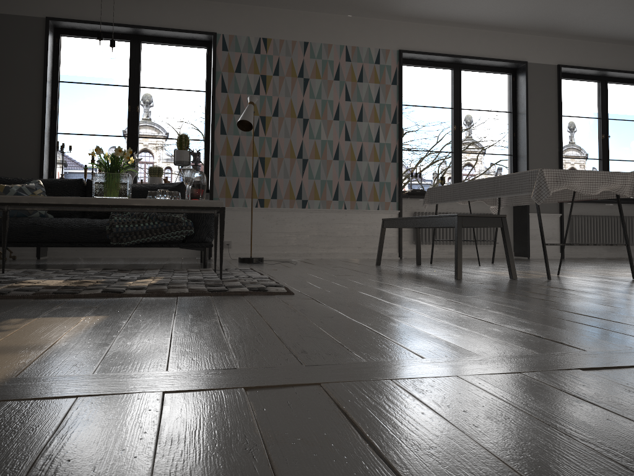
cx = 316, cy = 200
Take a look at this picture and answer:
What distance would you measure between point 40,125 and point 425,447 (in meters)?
6.11

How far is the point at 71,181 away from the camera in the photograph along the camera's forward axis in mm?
4953

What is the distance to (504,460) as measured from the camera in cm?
78

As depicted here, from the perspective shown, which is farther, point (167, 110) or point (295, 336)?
point (167, 110)

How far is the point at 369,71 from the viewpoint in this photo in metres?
6.82

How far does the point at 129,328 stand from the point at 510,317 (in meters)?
1.38

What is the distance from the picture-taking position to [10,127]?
5843 mm

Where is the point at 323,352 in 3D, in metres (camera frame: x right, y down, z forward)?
(0.02, 0.40, 1.44)

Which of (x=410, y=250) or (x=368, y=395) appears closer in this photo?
(x=368, y=395)

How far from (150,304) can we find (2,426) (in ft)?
4.93

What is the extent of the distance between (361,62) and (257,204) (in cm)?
220

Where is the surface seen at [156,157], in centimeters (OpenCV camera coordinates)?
(-1058, -281, 3606)

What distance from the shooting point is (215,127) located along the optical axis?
634 centimetres

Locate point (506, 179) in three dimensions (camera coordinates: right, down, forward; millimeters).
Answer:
(1481, -164, 4275)

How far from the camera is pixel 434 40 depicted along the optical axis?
7055 mm

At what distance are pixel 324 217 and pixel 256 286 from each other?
146 inches

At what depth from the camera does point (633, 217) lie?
7826mm

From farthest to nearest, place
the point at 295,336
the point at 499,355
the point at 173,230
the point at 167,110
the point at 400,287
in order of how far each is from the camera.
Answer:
the point at 167,110
the point at 173,230
the point at 400,287
the point at 295,336
the point at 499,355

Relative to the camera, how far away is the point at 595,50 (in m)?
7.61

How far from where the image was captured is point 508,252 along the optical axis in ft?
12.8

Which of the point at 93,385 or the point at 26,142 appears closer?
the point at 93,385

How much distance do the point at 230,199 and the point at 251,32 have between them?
6.57 feet

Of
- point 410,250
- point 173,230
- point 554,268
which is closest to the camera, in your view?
point 173,230
